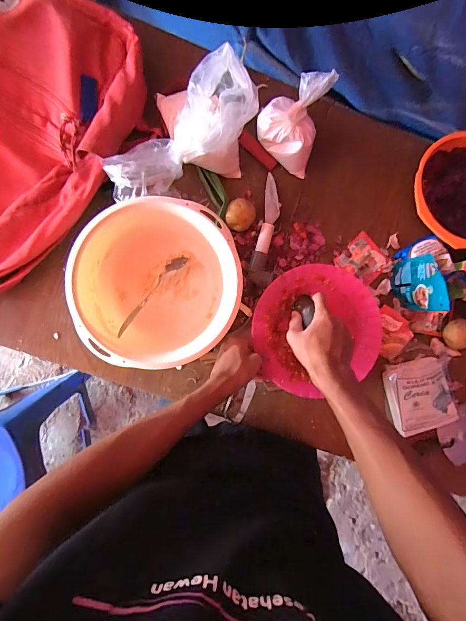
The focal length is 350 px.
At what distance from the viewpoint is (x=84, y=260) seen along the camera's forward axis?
0.514 m

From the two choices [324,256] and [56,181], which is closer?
[56,181]

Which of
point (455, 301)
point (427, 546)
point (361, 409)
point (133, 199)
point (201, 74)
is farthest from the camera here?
point (455, 301)

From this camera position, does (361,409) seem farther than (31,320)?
No

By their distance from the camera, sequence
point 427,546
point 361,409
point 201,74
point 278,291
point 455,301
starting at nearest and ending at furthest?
1. point 427,546
2. point 361,409
3. point 201,74
4. point 278,291
5. point 455,301

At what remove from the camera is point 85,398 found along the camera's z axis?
117.5cm

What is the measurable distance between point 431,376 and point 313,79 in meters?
0.504

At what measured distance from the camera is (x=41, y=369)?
4.211ft

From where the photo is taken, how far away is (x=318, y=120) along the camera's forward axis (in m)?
0.636

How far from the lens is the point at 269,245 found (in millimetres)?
614

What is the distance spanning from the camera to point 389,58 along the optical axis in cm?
78.1

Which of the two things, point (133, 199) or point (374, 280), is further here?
point (374, 280)

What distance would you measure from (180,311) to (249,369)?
0.182m

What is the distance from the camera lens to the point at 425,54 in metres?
0.727

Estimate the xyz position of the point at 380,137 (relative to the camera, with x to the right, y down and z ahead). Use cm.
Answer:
(28.1, -32.8, 66.0)

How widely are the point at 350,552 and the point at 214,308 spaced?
0.506 m

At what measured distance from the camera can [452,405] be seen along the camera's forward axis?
616mm

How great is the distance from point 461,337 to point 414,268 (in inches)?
6.27

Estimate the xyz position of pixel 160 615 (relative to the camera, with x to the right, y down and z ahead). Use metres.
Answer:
(-0.041, 0.172, 0.196)

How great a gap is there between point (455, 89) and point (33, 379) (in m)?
1.530

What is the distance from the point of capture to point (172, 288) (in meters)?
0.600

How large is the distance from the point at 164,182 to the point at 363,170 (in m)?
0.375

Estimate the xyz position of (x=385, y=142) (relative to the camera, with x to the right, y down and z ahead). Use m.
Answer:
(0.288, -0.319, 0.659)
